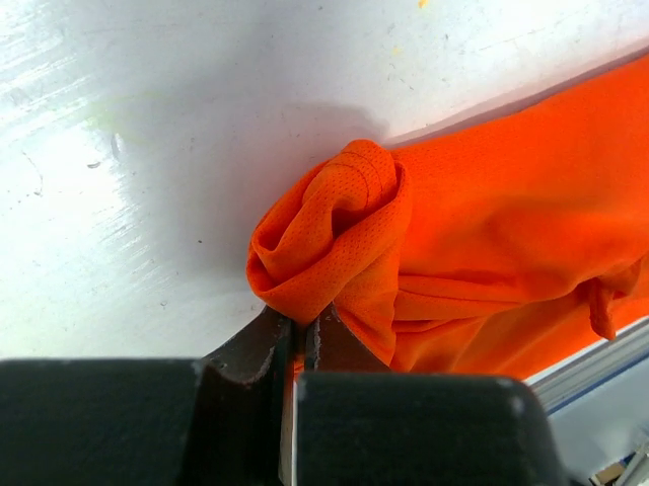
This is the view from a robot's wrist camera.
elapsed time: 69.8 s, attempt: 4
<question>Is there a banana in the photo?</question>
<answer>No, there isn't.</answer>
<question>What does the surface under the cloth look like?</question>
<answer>It is a shiny white surface with small specks and scuff marks.</answer>
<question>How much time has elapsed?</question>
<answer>The elapsed time is 69.8 s.</answer>
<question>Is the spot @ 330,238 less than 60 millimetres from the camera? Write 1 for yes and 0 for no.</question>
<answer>0</answer>
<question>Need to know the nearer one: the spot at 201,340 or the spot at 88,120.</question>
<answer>the spot at 88,120</answer>
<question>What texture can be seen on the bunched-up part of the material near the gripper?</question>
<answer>It has a fine mesh texture with tiny holes.</answer>
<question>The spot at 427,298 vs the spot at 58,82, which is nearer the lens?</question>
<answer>the spot at 58,82</answer>
